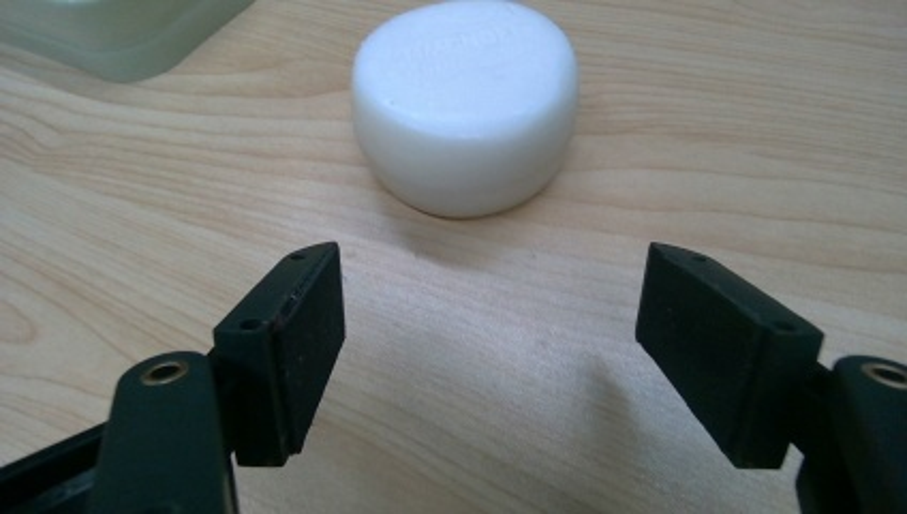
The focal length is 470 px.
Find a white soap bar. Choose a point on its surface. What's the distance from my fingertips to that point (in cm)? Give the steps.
Where the fingertips would meet: at (489, 292), depth ≈ 11.2 cm
White soap bar: at (465, 69), depth ≈ 12.2 cm
Ahead = object depth − fingertip depth = 12.2 − 11.2 = 1.0 cm
Right of the fingertips ≈ -0.5 cm
Down from the fingertips ≈ -5.8 cm
Distance = √(ahead² + right² + down²) = √(1.0² + (-0.5)² + (-5.8)²) = 5.9 cm
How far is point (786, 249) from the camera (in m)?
0.13
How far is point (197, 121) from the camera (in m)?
0.17
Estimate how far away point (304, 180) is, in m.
0.15
